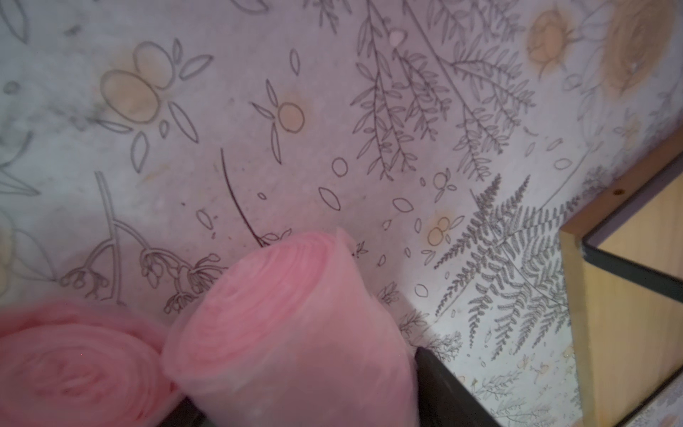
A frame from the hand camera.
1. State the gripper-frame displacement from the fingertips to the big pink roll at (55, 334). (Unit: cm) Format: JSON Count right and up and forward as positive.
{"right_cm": -8.0, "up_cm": 3.0, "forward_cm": -1.5}
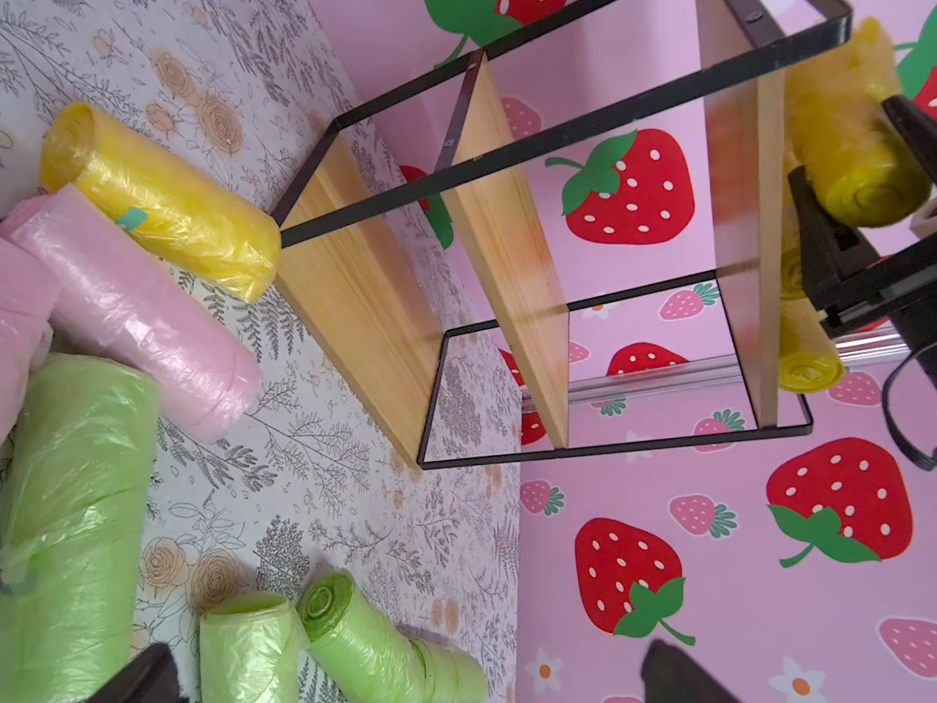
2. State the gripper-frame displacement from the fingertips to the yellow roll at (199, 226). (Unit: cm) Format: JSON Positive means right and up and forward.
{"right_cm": -13.0, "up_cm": 3.2, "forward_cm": 23.6}
